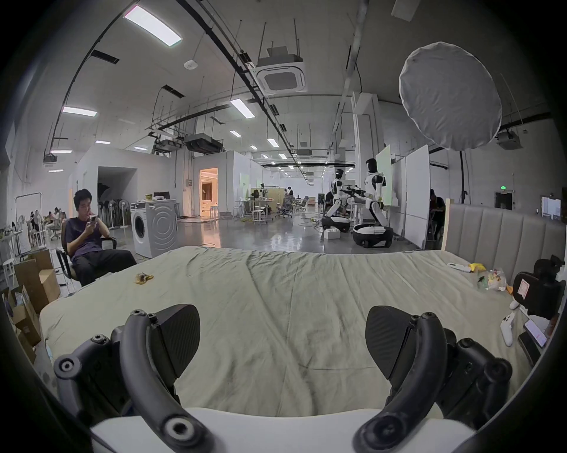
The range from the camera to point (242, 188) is 7.20 m.
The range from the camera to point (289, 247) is 3.05 m.
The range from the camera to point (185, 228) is 4.91 m.
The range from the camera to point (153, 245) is 1.97 m.
